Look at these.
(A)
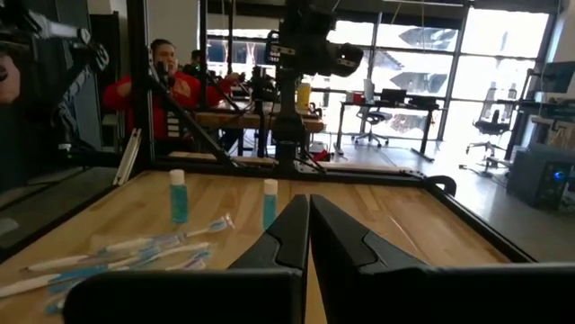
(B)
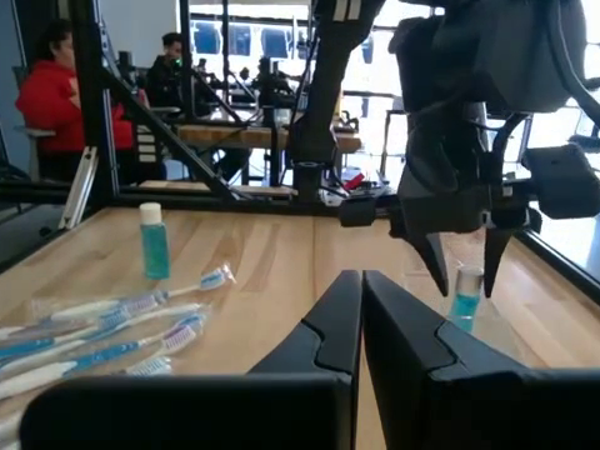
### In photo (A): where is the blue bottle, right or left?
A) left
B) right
A

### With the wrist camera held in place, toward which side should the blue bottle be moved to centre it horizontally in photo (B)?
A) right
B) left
A

